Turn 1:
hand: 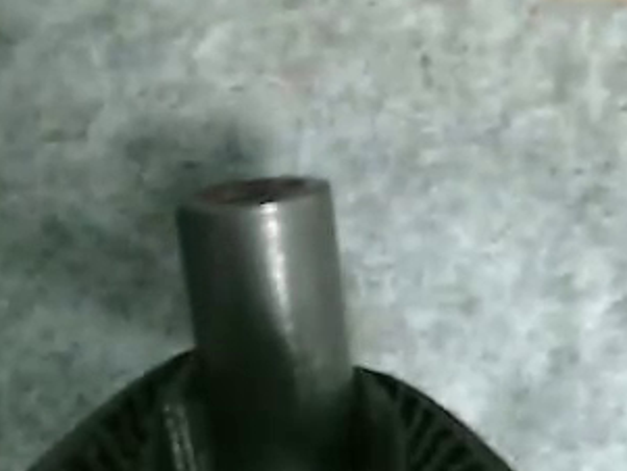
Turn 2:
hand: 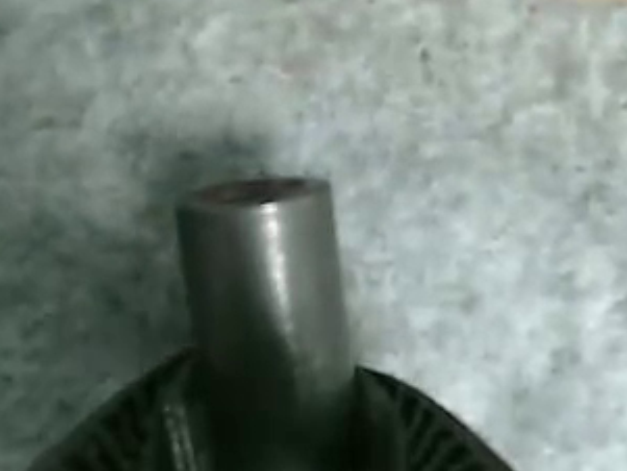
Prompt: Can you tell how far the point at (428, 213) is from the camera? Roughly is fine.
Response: ~5 inches

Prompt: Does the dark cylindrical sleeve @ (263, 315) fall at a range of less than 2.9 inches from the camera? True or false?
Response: false

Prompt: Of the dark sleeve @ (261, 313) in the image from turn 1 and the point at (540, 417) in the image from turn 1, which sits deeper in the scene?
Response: the point at (540, 417) in the image from turn 1

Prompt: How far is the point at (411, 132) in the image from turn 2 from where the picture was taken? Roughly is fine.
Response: ~5 inches

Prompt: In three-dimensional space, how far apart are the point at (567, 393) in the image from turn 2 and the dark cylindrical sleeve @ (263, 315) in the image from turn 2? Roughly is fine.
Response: ~2 inches

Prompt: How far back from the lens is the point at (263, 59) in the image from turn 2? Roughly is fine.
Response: ~5 inches

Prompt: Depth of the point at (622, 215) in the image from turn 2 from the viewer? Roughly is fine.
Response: ~5 inches

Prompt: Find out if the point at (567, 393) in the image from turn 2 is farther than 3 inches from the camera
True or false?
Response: true

